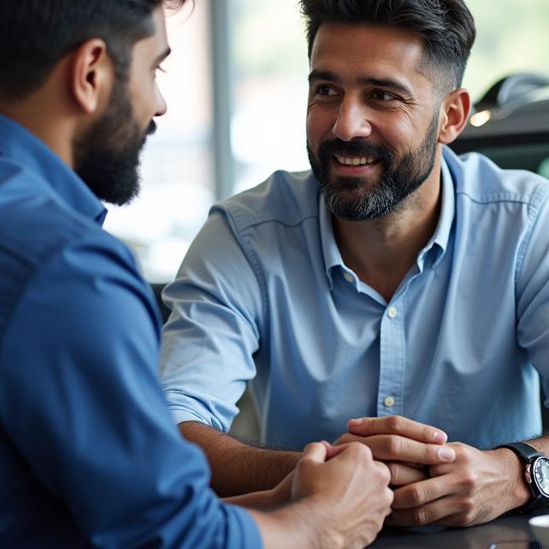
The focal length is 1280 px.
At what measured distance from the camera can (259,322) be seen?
229 centimetres

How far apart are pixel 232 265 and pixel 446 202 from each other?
0.40m

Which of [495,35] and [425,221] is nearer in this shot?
[425,221]

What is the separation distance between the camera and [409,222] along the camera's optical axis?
2320 mm

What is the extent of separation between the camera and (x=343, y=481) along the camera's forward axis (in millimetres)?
1628

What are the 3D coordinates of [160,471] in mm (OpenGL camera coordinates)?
(-115, -199, -1296)

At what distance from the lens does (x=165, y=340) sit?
7.41ft

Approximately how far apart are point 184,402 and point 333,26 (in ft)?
2.35

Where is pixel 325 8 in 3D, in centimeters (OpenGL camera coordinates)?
(9, 48, -228)

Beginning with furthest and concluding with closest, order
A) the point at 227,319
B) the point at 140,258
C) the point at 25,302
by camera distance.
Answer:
the point at 140,258 → the point at 227,319 → the point at 25,302

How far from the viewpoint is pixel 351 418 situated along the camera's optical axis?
2255mm

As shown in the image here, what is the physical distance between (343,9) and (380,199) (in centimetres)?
34

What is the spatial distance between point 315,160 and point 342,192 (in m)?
0.08

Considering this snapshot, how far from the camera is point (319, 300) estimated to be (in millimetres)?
2275

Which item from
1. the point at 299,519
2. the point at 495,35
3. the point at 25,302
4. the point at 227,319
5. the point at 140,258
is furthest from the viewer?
the point at 495,35

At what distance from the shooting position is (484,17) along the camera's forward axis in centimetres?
1029

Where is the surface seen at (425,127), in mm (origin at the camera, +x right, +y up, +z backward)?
(269, 263, -2295)

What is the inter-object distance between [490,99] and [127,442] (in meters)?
2.01

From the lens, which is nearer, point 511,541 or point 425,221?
point 511,541

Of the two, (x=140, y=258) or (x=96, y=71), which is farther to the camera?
(x=140, y=258)

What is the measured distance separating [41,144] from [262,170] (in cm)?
949

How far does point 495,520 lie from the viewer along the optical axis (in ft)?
6.03

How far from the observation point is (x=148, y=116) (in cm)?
155
